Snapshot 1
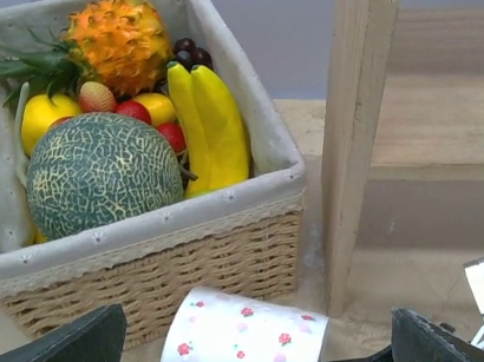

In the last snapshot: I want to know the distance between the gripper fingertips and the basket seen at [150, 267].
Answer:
9.4 inches
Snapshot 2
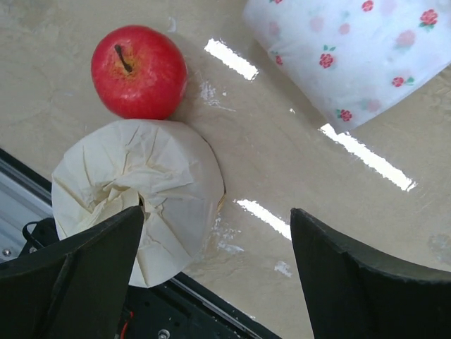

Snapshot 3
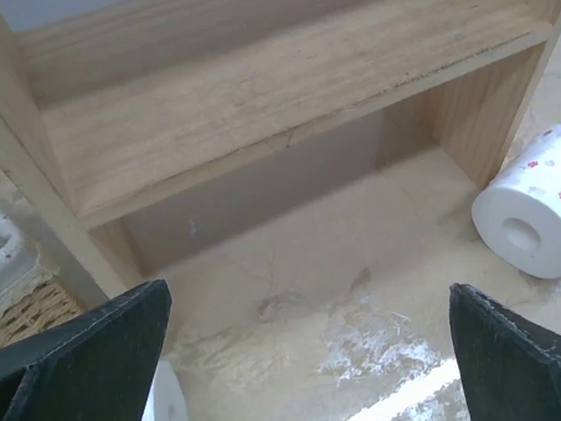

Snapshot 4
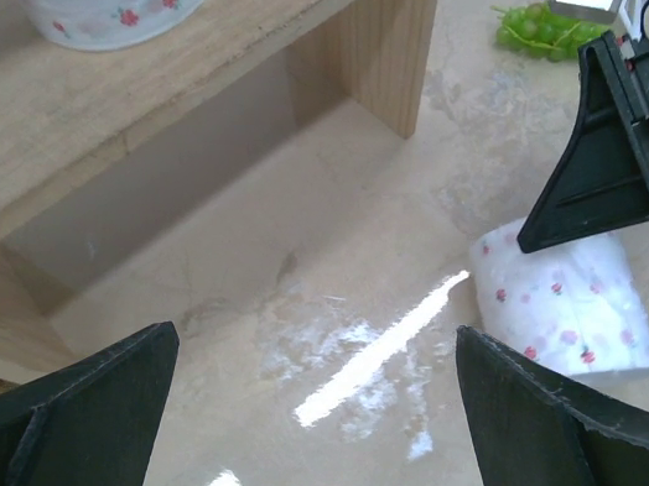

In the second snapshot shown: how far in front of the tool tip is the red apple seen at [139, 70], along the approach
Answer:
4.6 inches
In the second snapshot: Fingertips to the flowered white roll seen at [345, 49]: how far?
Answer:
5.0 inches
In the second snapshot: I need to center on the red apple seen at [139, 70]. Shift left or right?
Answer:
left
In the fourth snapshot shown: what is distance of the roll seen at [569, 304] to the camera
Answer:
12.4 inches
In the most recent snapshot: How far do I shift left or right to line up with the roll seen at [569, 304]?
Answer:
right by 6.2 inches
